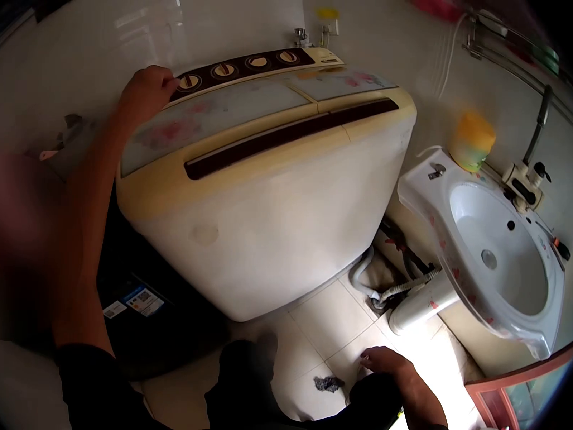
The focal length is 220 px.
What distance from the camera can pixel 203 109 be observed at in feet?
1.367

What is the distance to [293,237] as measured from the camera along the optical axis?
52.5 centimetres

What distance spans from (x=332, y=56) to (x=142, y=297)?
0.959 m

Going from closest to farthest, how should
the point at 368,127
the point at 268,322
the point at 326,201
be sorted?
the point at 368,127, the point at 326,201, the point at 268,322

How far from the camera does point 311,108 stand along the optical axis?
0.412m

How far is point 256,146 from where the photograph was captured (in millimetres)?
356

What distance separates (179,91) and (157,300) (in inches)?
21.57

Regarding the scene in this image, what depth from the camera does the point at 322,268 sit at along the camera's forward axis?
764mm

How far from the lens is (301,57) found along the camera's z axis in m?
0.615

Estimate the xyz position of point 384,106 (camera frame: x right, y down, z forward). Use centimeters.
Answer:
(24.6, -26.3, 45.4)

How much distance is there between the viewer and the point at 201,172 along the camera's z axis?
1.065ft

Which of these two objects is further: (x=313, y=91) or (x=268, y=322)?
(x=268, y=322)

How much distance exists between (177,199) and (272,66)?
542 mm

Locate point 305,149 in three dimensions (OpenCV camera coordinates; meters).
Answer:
(0.035, -0.116, 0.377)

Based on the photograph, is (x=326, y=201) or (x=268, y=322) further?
(x=268, y=322)

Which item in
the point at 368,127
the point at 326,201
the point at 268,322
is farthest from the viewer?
the point at 268,322

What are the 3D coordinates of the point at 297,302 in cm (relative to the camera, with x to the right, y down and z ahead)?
(5.8, 42.4, 101.1)

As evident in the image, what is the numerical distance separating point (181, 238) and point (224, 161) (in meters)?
0.158

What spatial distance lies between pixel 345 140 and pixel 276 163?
14.8 cm

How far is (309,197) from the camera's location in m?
0.444

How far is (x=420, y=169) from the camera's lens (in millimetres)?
439

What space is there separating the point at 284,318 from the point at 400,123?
930 mm
